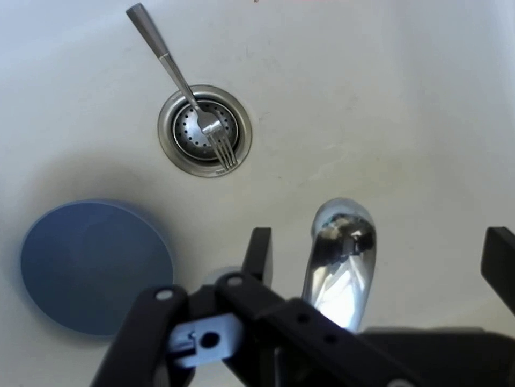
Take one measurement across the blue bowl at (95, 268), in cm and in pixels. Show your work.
Real size ≈ 16.2 cm
Edge pixels: (40, 309), (142, 218)
Size in the image = sqrt((142 - 40)^2 + (309 - 218)^2) = 137 px
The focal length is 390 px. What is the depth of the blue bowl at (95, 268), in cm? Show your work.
Distance = focal length * real size / size in the image = 390 * 16.2 / 137 = 46.1 cm
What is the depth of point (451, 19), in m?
0.416
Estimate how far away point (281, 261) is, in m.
0.532
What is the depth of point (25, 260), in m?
0.445
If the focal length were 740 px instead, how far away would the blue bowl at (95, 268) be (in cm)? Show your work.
Distance = focal length * real size / size in the image = 740 * 16.2 / 137 = 87.5 cm
